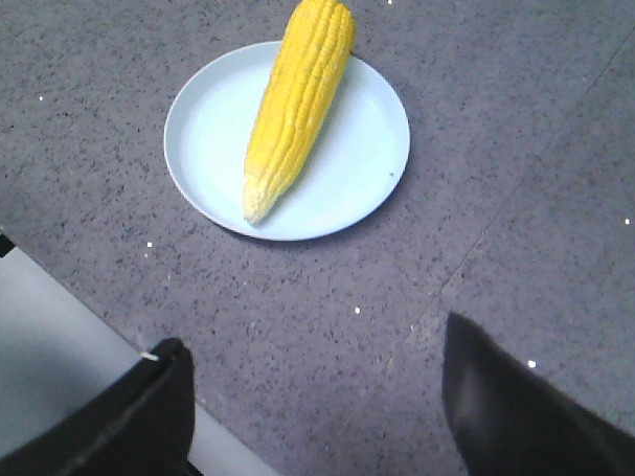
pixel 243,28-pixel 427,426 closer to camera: pixel 427,426
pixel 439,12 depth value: 0.475 m
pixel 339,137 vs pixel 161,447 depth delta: 0.310 m
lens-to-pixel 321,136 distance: 0.405 m
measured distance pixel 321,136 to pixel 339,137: 0.014 m
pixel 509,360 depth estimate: 0.098 m
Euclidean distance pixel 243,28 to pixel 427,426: 0.358 m
